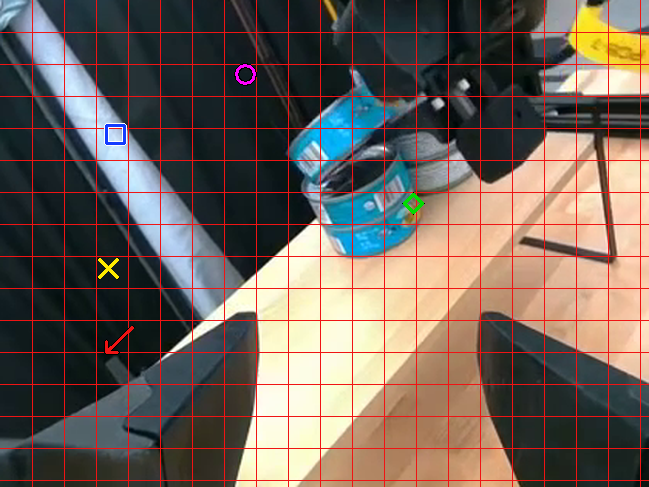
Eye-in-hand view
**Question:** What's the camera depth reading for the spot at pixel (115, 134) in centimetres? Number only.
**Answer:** 110.5

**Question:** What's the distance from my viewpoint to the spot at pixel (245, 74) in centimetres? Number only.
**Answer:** 144.9

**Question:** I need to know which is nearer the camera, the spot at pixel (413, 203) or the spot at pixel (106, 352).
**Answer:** spot at pixel (413, 203)

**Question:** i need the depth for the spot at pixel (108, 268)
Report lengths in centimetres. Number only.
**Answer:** 123.1

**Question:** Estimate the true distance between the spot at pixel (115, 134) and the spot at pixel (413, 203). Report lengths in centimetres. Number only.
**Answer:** 89.8

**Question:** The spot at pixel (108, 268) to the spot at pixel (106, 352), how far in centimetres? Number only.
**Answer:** 22.4

